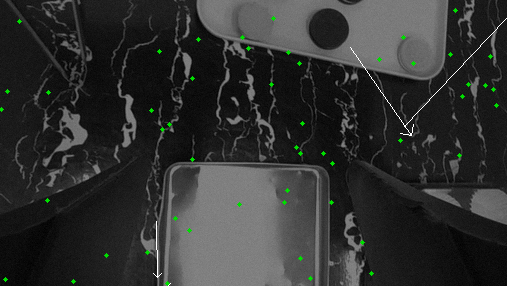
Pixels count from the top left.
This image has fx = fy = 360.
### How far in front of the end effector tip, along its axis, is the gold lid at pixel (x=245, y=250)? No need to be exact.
Approximately 0.06 m

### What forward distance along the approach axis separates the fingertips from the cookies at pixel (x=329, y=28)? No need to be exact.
Approximately 0.26 m

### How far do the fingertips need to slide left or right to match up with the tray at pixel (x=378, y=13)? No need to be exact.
0.15 m to the right

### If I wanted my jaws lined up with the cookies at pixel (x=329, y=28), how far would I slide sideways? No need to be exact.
0.09 m to the right

